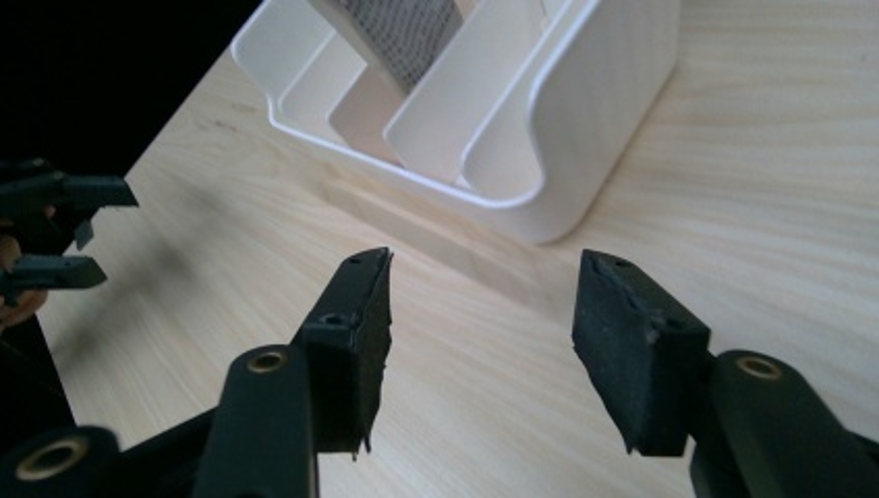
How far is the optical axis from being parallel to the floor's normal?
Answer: 40°
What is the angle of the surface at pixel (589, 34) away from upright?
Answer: 5°
